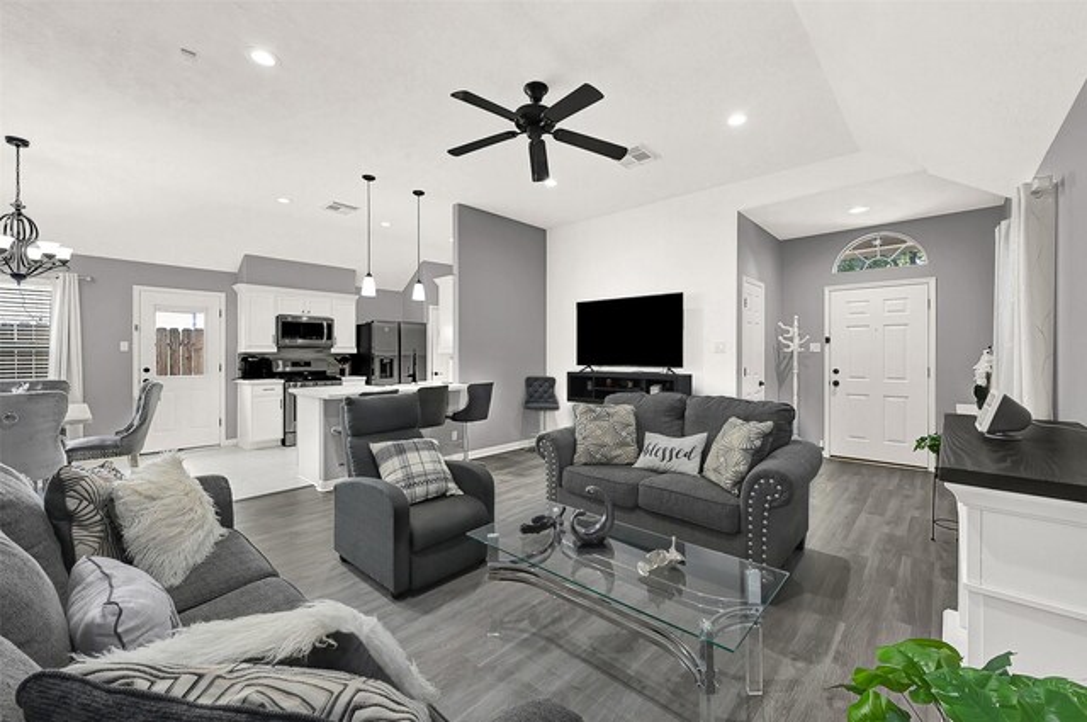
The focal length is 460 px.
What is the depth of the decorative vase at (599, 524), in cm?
216.8
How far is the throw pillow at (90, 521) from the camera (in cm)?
154.1
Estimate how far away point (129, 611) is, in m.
1.065
